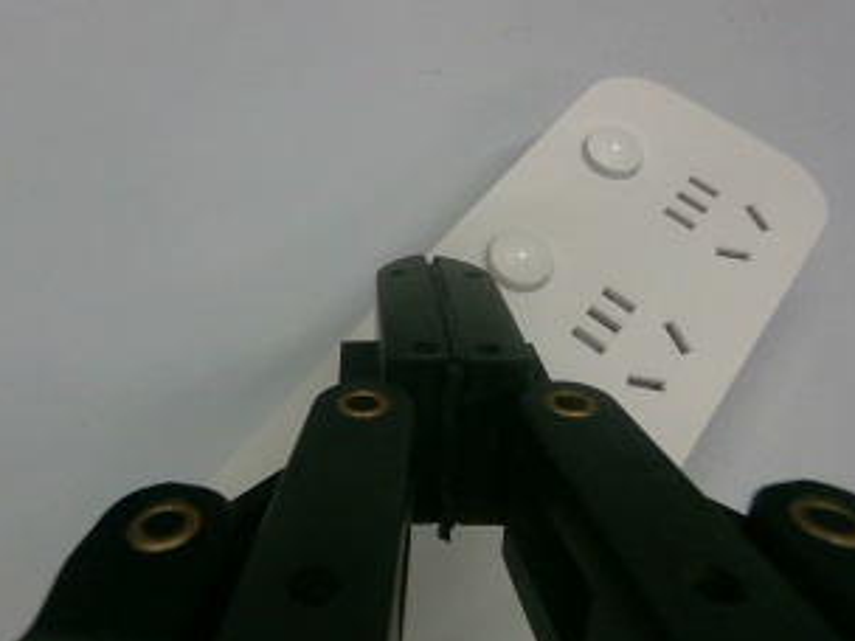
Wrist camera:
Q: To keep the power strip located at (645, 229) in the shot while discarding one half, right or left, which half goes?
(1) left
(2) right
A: 1
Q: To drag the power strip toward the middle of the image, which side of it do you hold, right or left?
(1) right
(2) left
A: 2
